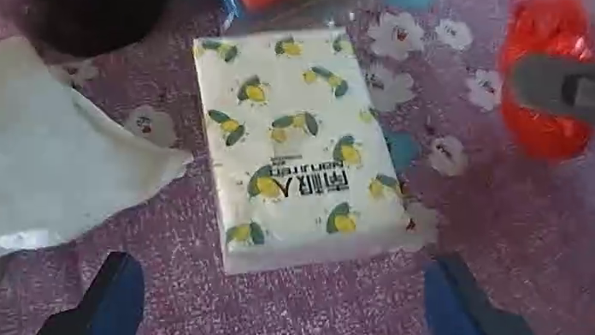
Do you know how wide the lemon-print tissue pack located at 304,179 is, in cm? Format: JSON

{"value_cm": 6.0}

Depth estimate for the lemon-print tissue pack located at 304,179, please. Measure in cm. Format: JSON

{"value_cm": 17.2}

